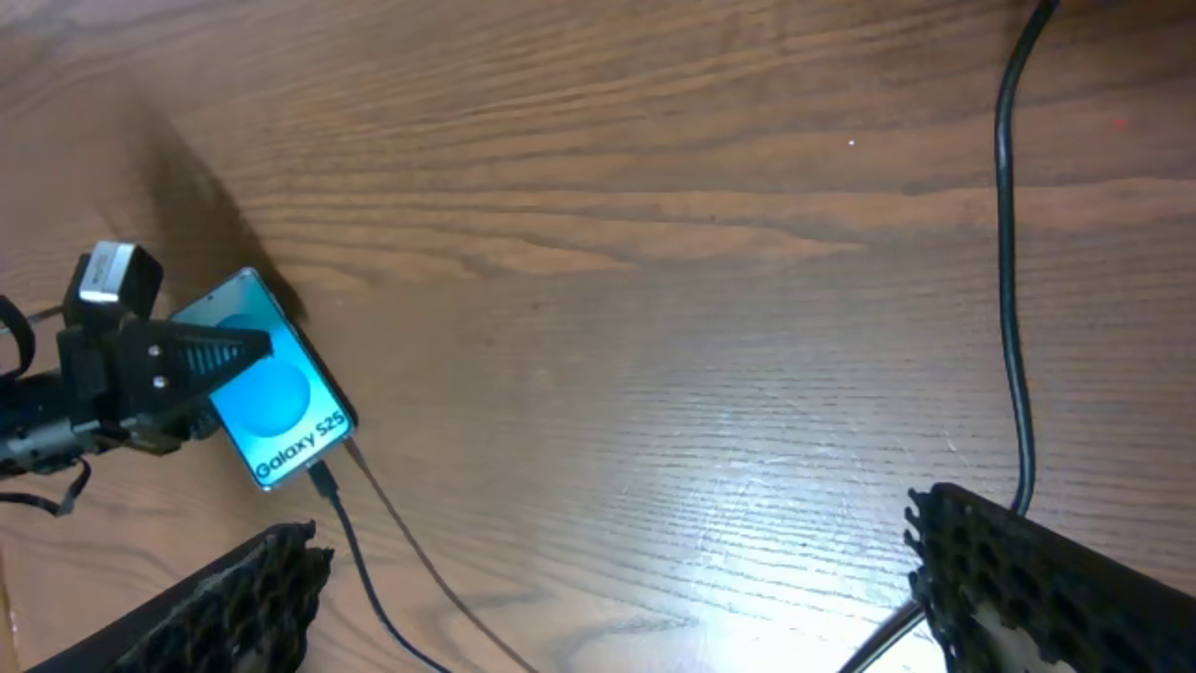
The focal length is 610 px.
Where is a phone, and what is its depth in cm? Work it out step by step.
Position in the image: (281, 404)
Edge pixels: (216, 407), (308, 346)
Size in the image = sqrt((308 - 216)**2 + (407 - 346)**2) = 110 px
True size ~ 6.9 cm
Depth = focal length * true size / size in the image = 610 * 6.9 / 110 = 38.3 cm
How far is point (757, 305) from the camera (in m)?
0.268
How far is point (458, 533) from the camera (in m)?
0.369
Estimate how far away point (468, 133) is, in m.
0.333
